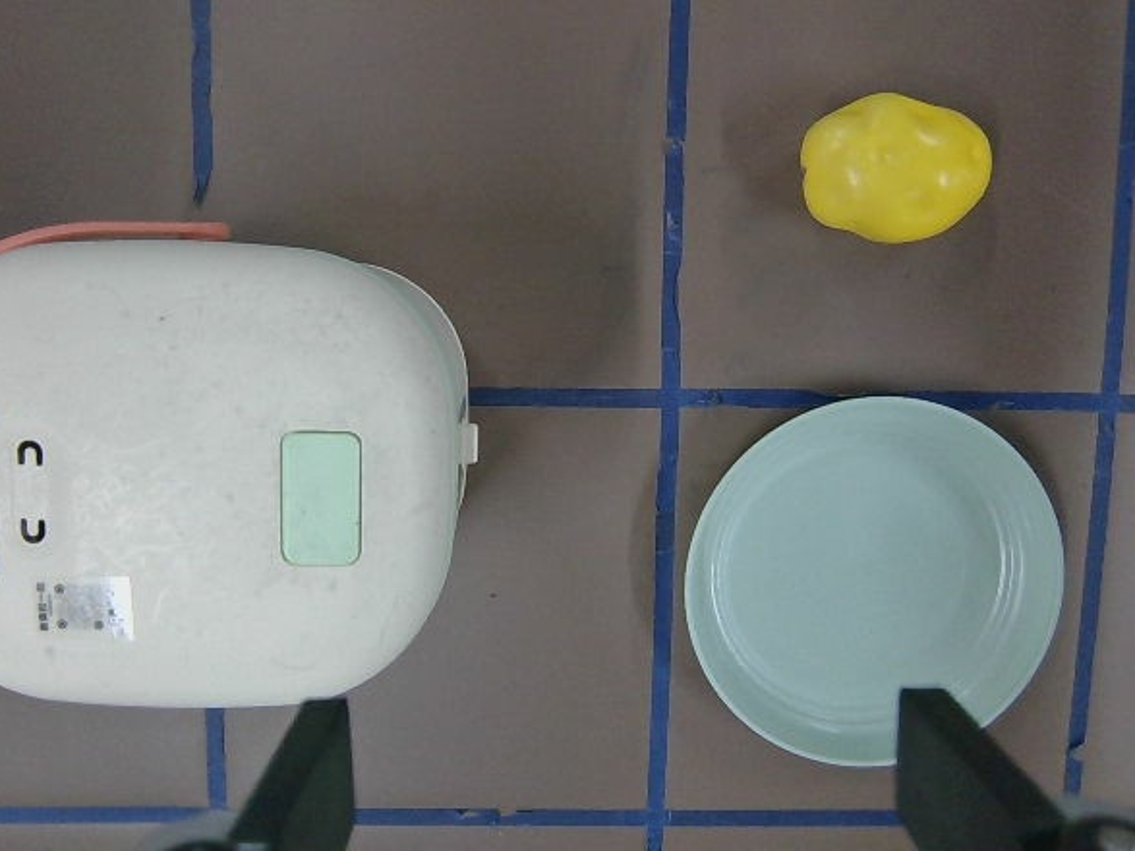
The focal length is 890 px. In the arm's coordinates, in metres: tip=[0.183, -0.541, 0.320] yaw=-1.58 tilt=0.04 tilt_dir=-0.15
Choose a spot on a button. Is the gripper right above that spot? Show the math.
Button: pixel (321, 463)
Where the gripper would land: (573, 462)
Gap right in the picture ≈ -0.086 m
Gap up in the picture ≈ 0.028 m
Picture right, in the arm's axes = (cos(yaw), sin(yaw)) = (cos(-1.58), sin(-1.58)) = (-0.009, -1.000)
Picture up, in the arm's axes = (-sin(yaw), cos(yaw)) = (1.000, -0.009)
Move = gap right · picture right + gap up · picture up = -0.086 · (-0.009, -1.000) + 0.028 · (1.000, -0.009) = (0.029, 0.086) m
New position = tip + move = (0.183, -0.541) + (0.029, 0.086) = (0.212, -0.455) m
Length of the move = √(0.029² + 0.086²) = 0.091 m
Lined up (within 0.02 m)? 0.091 ≥ 0.02, so no
